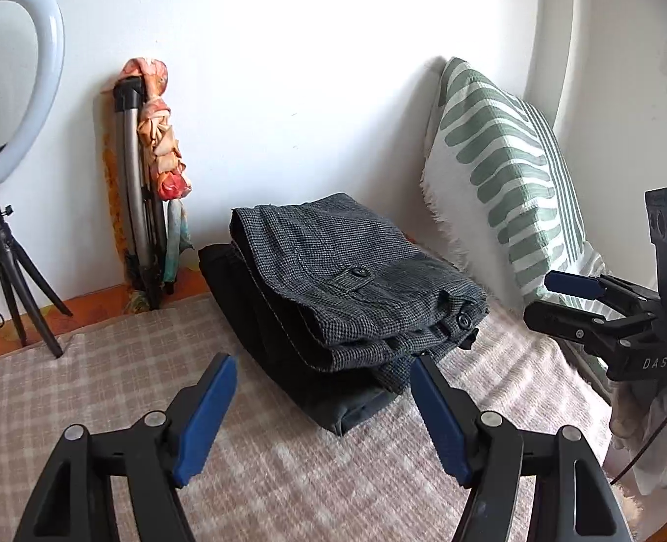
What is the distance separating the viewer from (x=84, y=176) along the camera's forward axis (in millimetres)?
273

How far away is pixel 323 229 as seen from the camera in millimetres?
334

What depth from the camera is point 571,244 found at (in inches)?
25.76

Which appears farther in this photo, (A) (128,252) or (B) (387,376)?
(A) (128,252)

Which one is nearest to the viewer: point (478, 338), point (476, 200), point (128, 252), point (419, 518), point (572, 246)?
point (419, 518)

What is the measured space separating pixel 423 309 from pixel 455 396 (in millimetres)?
189

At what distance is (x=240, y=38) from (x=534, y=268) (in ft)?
1.94

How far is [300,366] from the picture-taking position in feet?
0.83

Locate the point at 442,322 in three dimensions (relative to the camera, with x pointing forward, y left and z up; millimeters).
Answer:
(283, -108, -51)

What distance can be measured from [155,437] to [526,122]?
843 mm

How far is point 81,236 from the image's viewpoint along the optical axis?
307 mm

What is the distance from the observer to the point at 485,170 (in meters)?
0.50

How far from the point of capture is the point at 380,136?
0.53 metres

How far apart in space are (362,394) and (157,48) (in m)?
0.45

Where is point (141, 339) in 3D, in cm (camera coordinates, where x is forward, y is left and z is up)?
(31.2, 23.8, -8.4)

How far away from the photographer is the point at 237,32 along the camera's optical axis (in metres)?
0.28

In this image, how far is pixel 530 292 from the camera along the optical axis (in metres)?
0.46

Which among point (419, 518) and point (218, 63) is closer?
point (419, 518)

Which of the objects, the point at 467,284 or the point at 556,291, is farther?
the point at 467,284

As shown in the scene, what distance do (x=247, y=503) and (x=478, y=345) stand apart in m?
0.36

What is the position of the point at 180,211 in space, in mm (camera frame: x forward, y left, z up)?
(336, 190, 75)

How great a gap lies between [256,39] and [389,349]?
1.337 feet

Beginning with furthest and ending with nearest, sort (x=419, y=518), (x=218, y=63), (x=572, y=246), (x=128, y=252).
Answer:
(x=572, y=246) → (x=128, y=252) → (x=218, y=63) → (x=419, y=518)
